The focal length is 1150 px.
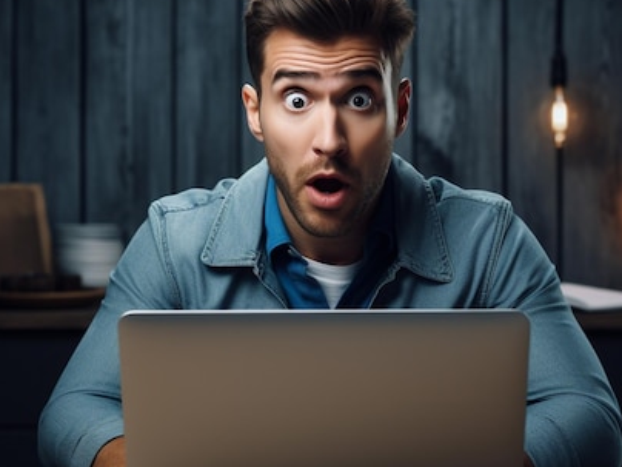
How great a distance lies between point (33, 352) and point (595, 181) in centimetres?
158

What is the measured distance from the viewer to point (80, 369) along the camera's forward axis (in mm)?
1617

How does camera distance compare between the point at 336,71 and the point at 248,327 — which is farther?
the point at 336,71

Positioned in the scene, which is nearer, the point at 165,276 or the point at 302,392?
the point at 302,392

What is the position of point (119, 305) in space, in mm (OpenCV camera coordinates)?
(-294, 111, 1769)

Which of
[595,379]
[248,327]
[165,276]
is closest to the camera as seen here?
[248,327]

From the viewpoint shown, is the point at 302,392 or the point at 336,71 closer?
the point at 302,392

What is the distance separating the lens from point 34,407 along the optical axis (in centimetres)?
279

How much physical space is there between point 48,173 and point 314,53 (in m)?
1.72

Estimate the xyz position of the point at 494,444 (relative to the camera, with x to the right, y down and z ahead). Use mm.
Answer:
(170, 195, 1058)

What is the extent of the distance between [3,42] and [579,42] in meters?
1.60

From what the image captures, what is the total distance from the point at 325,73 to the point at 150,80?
1.63 m

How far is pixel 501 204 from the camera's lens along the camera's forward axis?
73.9 inches

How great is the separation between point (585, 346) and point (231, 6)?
1844 millimetres

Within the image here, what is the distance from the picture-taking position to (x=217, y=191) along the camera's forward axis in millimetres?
1944

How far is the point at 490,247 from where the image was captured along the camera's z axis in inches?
72.3

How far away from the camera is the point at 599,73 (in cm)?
318

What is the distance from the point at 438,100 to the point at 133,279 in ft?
5.11

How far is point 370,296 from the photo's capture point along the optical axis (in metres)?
1.84

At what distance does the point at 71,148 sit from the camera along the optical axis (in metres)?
3.23

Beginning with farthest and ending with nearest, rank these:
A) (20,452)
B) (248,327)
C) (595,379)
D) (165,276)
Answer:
(20,452) → (165,276) → (595,379) → (248,327)

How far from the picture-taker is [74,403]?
1559 mm

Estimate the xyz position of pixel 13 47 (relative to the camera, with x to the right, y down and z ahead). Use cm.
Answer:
(-83, -52, 321)
